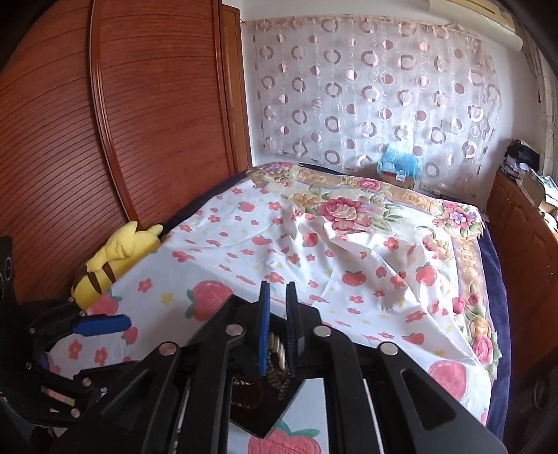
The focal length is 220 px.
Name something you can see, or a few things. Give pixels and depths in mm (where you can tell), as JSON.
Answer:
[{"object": "beige beads", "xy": [277, 346], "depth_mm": 224}, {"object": "box", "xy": [269, 416]}, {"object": "wooden wardrobe", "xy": [70, 140]}]

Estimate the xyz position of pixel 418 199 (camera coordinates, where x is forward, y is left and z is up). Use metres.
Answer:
(0.990, -0.773, 0.199)

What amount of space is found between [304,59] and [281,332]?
2029mm

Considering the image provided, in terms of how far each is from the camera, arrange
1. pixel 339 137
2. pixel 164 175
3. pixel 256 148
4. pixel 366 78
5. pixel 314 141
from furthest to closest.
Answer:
pixel 256 148 → pixel 314 141 → pixel 339 137 → pixel 366 78 → pixel 164 175

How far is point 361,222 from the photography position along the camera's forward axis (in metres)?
0.904

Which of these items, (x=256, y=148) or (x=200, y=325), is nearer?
(x=200, y=325)

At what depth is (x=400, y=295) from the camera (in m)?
0.508

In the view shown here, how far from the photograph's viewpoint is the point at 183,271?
36.7 cm

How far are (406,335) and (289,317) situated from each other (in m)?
0.424

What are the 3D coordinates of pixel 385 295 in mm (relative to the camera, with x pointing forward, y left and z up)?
(551, -310, -172)

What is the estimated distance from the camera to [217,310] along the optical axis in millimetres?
238

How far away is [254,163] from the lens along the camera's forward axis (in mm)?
2297

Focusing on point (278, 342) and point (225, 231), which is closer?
point (278, 342)

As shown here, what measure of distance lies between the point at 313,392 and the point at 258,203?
2.918ft

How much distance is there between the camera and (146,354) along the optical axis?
23.6cm

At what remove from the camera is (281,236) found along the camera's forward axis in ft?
2.802

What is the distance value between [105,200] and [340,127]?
179.6 centimetres

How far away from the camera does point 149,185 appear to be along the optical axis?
0.796 meters
